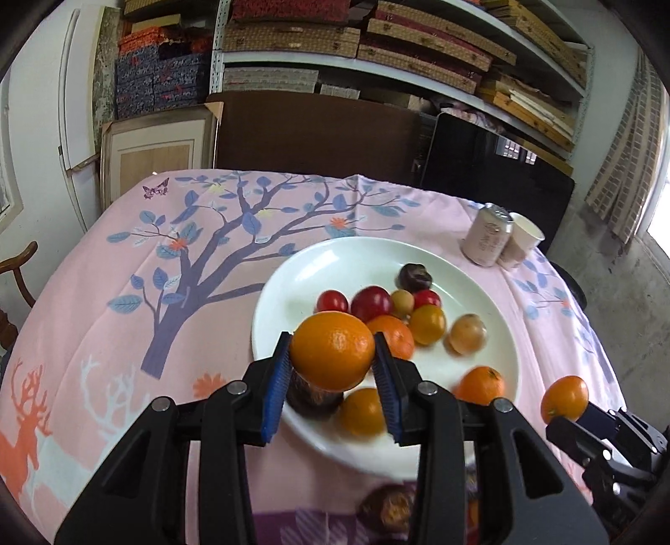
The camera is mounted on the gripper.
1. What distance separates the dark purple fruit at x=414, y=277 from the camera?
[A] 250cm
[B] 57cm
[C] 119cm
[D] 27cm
[D]
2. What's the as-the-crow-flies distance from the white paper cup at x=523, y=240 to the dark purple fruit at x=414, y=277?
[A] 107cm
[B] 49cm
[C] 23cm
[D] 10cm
[C]
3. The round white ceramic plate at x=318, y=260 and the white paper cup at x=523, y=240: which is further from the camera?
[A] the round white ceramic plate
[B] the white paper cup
[B]
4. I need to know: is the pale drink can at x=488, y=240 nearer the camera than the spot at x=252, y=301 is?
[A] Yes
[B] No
[B]
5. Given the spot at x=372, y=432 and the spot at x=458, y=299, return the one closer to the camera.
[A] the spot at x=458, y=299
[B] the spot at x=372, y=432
[B]
